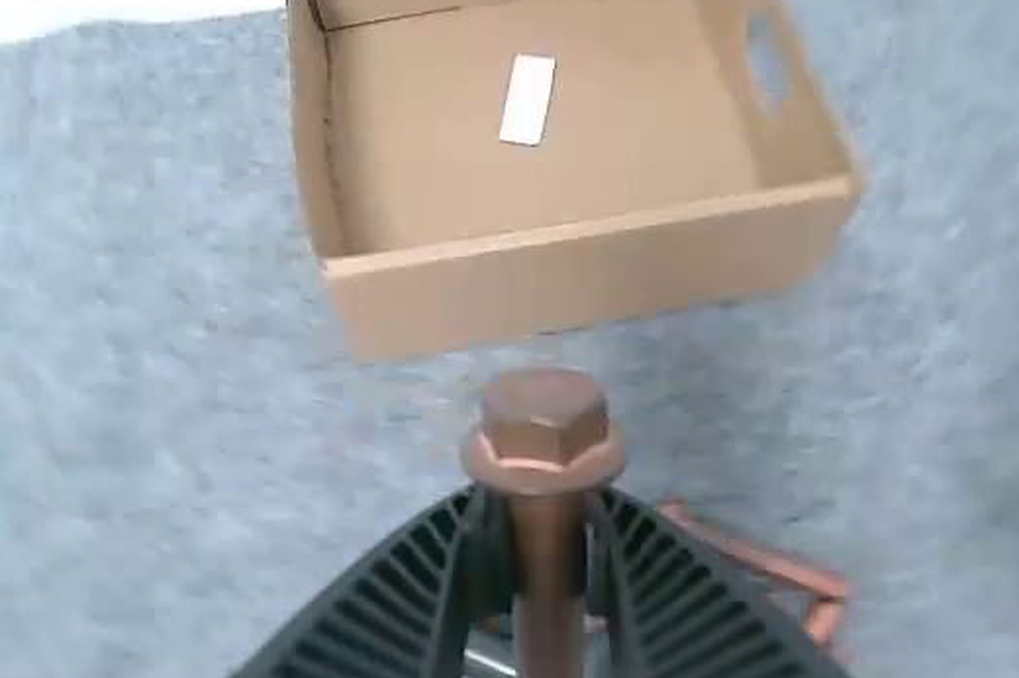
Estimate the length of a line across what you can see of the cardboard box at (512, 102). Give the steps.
Physical size ≈ 19.6 cm
Opposite edges: (292, 136), (802, 59)
Apparent size = √((802 − 292)² + (136 − 59)²) = 516 px
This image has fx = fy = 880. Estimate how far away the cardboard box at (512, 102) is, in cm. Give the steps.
Distance = focal length × physical size / apparent size = 880 × 19.6 / 516 = 33.4 cm
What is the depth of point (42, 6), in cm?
40.0
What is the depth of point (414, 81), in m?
0.405
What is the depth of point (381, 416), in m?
0.334
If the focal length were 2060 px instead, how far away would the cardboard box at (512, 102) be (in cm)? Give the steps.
Distance = focal length × physical size / apparent size = 2060 × 19.6 / 516 = 78.2 cm
